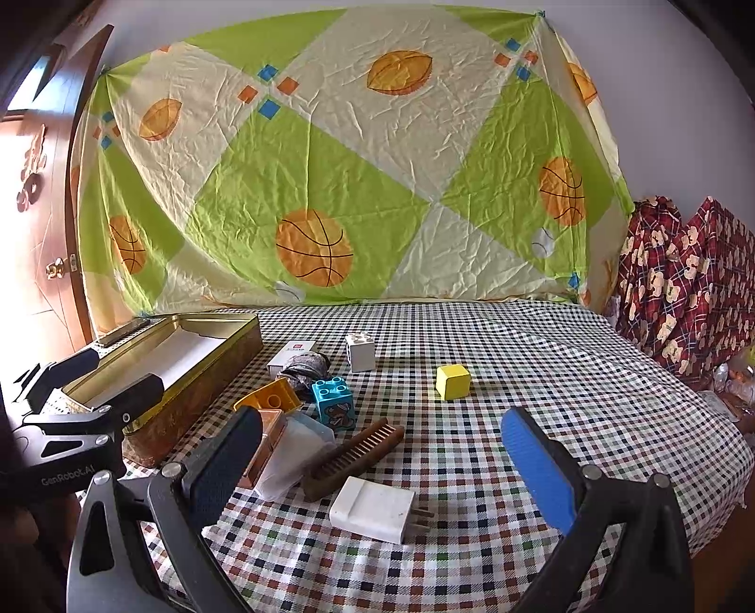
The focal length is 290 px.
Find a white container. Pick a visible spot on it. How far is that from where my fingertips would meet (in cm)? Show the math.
Where the fingertips would meet: pixel (383, 404), depth: about 12.9 cm
White container: pixel (360, 345), depth: about 34.6 cm
Ahead = object depth - fingertip depth = 34.6 - 12.9 = 21.7 cm
Right of the fingertips: about -2.6 cm
Down from the fingertips: about -1.1 cm
Distance = sqrt(ahead^2 + right^2 + down^2) = sqrt(21.7^2 + (-2.6)^2 + (-1.1)^2) = 21.9 cm
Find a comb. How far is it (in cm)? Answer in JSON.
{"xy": [373, 443], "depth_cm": 22.2}
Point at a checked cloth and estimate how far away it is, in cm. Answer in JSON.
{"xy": [596, 394], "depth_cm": 26.6}
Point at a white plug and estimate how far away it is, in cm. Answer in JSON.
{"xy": [378, 511], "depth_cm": 15.0}
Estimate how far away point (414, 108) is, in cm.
44.9
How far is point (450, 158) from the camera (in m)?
0.485
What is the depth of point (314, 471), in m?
0.189
